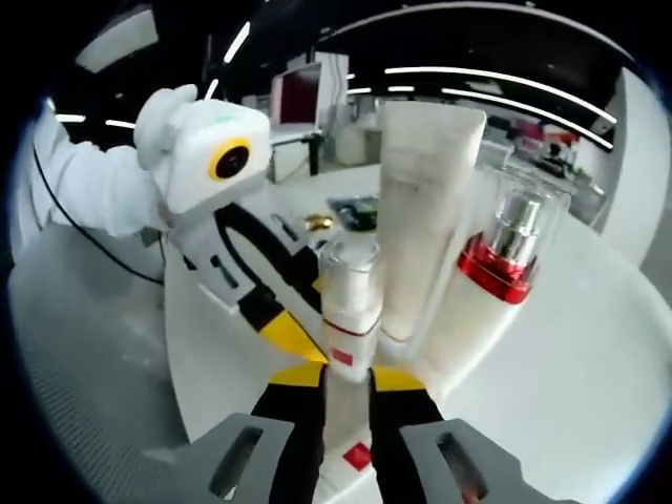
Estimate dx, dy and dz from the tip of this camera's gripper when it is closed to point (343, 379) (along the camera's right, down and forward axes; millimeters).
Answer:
(-16, 40, 36)

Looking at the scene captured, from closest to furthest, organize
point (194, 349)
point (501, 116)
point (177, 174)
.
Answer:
1. point (177, 174)
2. point (194, 349)
3. point (501, 116)

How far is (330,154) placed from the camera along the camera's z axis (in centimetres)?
370.3

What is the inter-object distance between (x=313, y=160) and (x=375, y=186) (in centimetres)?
39.4

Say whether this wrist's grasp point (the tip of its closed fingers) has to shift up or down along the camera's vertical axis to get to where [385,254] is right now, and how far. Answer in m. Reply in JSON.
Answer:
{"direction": "up", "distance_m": 0.060}

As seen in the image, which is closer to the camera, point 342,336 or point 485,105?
point 342,336

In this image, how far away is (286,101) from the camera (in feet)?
2.09

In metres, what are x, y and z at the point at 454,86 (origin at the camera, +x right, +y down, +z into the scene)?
(2.075, -3.519, 3.036)

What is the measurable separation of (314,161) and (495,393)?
0.89 meters

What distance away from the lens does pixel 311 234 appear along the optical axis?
34.6cm

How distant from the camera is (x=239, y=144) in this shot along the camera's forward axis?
80 millimetres

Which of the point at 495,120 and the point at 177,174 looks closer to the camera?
the point at 177,174

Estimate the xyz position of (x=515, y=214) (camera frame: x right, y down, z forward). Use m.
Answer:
(0.065, -0.019, 0.069)

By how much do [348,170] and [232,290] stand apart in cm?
65.4

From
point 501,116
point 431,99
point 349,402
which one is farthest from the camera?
point 431,99

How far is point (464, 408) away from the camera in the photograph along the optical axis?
135 millimetres

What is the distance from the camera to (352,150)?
3.43m

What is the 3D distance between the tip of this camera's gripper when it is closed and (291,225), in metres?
0.10

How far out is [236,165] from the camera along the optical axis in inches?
3.36

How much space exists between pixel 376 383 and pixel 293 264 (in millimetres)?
95

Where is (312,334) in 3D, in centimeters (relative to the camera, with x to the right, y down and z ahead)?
(-3.5, 6.7, 20.0)

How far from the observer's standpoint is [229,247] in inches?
4.71

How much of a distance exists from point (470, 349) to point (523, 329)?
0.559 ft

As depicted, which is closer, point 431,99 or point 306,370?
point 306,370

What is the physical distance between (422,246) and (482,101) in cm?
491.0

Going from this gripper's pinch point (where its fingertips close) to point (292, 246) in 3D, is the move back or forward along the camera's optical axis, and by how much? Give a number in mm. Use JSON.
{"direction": "forward", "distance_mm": 22}

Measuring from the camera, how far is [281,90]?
633 millimetres
